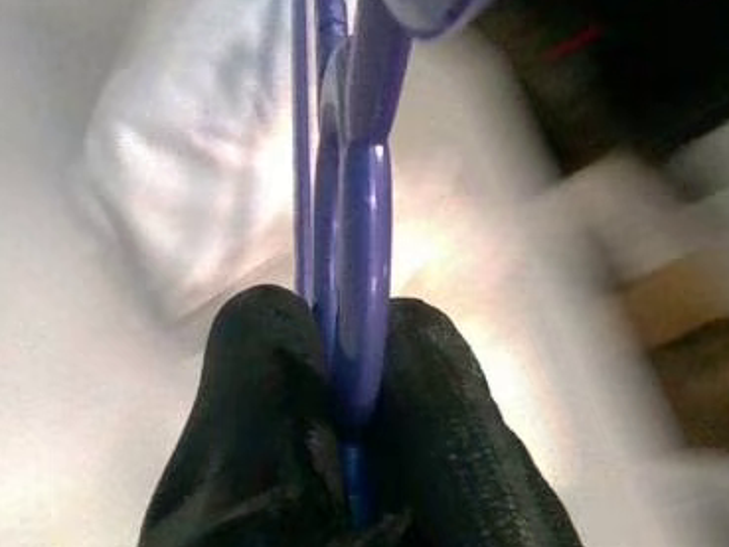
Operator: Looking at this photo, what's the depth of the surface at (16, 174) in cm? Tell me briefly.
Robot: From the viewpoint of this photo, the surface at (16, 174) is 24.7 centimeters away.
Operator: Depth estimate for the surface at (66, 326), please. Report lengths in cm. Tell me briefly.
Robot: The camera is separated from the surface at (66, 326) by 22.9 centimeters.
Operator: Guess how far the surface at (145, 356) is from the lens. Report lengths in cm. Tell me briefly.
Robot: The surface at (145, 356) is at a depth of 24.4 centimeters.
Operator: please estimate depth for the surface at (425, 461)
Report lengths in cm. Tell me briefly.
Robot: The range from the camera to the surface at (425, 461) is 6.7 centimeters.
Operator: Can you tell how far the surface at (40, 403) is from the camera in cm? Tell me briefly.
Robot: The estimated depth of the surface at (40, 403) from the camera is 20.8 centimeters.
Operator: What's the depth of the surface at (87, 463) in this frame in cm? Tell me briefly.
Robot: From the lens, the surface at (87, 463) is about 20.9 centimeters away.
